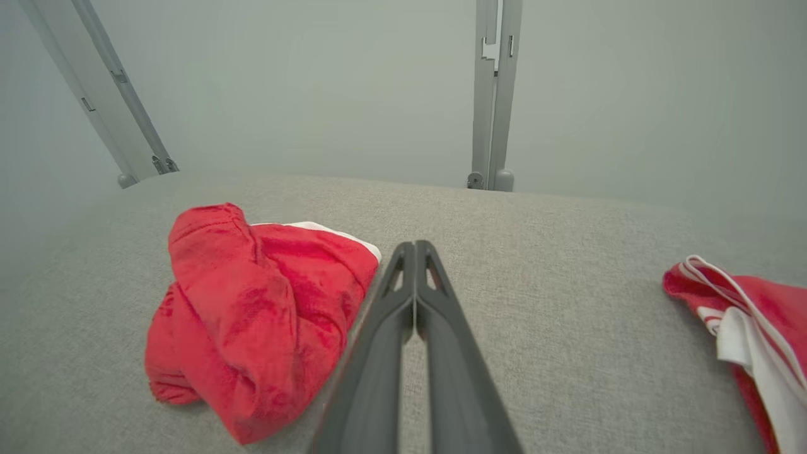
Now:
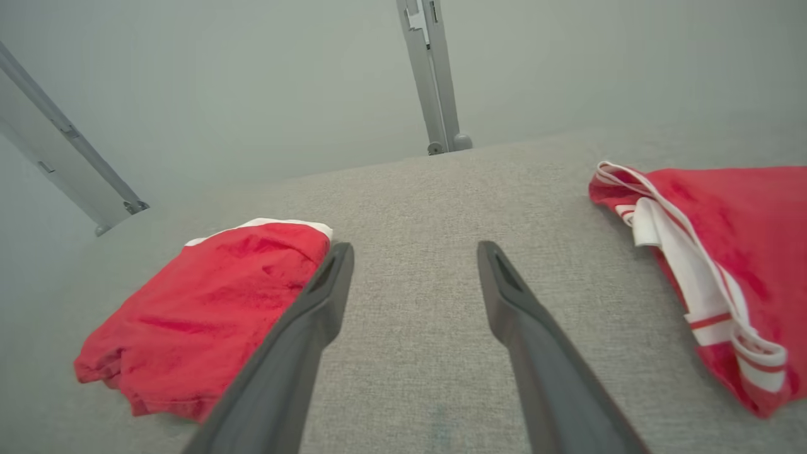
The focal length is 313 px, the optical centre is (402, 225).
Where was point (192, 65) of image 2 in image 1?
[256, 41]
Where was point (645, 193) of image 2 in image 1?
[737, 303]
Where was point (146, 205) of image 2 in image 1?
[174, 166]
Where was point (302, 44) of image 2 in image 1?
[371, 46]
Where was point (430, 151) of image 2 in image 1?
[469, 180]
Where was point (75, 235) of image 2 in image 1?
[98, 178]
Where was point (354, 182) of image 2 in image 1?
[399, 200]
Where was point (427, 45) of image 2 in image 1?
[495, 72]
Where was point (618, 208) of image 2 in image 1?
[700, 310]
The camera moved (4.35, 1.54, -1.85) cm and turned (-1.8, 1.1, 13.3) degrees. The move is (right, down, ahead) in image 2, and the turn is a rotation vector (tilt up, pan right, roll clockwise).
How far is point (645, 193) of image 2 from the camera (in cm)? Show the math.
Match in image 1: (737, 303)
Lens distortion: too large to triangulate
Depth ≈ 21.5 cm
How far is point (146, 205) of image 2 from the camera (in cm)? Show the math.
Match in image 1: (174, 166)
Lens distortion: small
Without the rotation = (174, 166) rotated by (1.8, -1.1, -13.3) degrees = (155, 211)
Parallax in x = 155 − 146 = 9 px, too small to triangulate
Depth ≈ 101.6 cm
